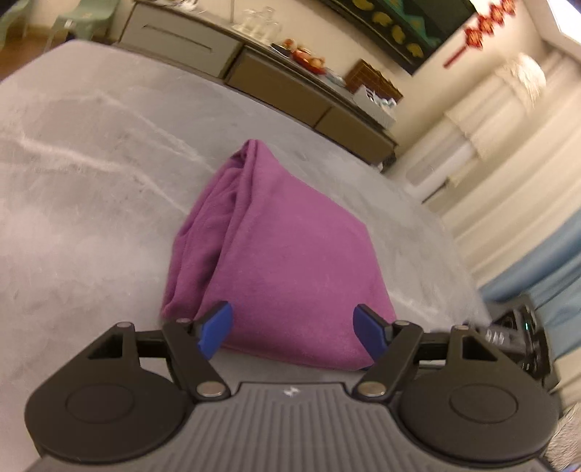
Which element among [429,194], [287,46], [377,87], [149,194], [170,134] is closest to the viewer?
[149,194]

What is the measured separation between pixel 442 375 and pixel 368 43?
206.1 cm

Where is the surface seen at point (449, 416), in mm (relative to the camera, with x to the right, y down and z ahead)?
(38, 41, 48)

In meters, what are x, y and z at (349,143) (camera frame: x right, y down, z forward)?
(0.372, -0.685, 1.676)

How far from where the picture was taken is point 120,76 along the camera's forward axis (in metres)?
0.301

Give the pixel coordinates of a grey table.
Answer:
[90, 163]

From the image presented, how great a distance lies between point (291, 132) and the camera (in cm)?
52.5

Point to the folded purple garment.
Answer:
[282,261]

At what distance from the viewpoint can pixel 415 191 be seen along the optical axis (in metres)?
2.052

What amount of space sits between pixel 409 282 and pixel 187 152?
420mm

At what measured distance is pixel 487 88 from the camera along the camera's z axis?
1389 millimetres

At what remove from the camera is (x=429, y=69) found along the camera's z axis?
158.2cm

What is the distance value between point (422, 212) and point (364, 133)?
3.326 feet

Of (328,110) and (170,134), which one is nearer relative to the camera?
(170,134)

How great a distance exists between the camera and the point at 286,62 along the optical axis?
1209 millimetres

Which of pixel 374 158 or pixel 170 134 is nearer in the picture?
pixel 170 134

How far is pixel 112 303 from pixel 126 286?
0.060ft

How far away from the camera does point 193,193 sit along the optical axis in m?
0.268

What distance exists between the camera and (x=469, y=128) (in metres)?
1.565
